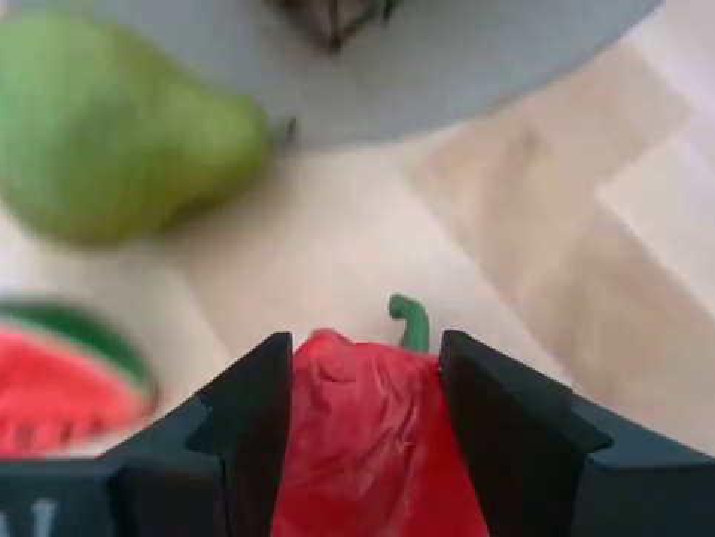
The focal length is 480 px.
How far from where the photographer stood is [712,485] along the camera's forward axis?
0.142ft

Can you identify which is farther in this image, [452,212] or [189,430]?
[452,212]

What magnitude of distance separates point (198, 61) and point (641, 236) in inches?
7.34

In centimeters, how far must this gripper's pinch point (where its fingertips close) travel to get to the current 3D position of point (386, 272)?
6.8

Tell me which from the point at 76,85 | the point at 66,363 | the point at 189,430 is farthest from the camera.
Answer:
the point at 66,363

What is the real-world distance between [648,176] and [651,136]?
1.5 centimetres

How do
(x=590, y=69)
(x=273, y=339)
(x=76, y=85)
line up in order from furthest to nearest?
(x=590, y=69), (x=76, y=85), (x=273, y=339)

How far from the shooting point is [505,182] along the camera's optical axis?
177 mm

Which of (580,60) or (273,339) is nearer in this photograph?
(273,339)

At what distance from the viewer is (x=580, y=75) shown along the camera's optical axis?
18.1 cm

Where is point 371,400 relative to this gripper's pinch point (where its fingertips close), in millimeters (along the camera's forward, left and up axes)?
(1, 2, -11)

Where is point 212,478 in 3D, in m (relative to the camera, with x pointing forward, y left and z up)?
(0.051, 0.016, -0.022)

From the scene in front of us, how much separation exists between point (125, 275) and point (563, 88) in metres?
0.183

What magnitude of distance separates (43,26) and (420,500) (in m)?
0.162

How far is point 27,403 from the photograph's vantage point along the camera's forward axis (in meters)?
0.166

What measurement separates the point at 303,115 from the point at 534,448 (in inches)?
6.18

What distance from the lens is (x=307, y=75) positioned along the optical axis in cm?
19.6

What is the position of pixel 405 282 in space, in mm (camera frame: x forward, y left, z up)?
(173, -17, -5)

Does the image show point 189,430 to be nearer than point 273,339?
Yes

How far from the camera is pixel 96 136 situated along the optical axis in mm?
134

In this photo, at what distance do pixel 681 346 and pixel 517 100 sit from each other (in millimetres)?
101

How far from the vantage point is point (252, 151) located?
0.164 metres

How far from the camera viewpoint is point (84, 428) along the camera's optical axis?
0.171 meters

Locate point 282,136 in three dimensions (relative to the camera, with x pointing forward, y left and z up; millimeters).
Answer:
(192, 30, 53)

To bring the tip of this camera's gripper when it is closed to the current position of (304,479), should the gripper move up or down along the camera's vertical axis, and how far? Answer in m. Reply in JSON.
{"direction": "down", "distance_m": 0.028}

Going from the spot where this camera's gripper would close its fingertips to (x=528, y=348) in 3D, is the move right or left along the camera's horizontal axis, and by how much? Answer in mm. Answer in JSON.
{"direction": "right", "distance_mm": 52}

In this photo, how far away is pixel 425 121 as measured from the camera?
185 millimetres
